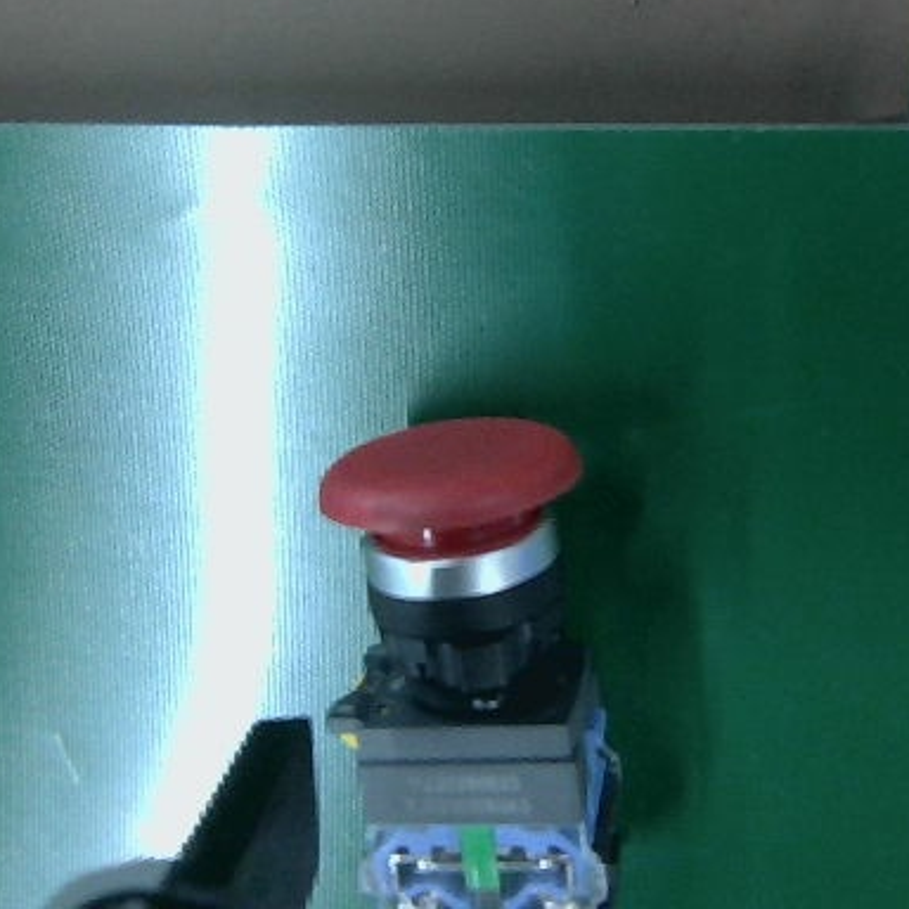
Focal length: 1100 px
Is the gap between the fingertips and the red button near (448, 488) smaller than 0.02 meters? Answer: No.
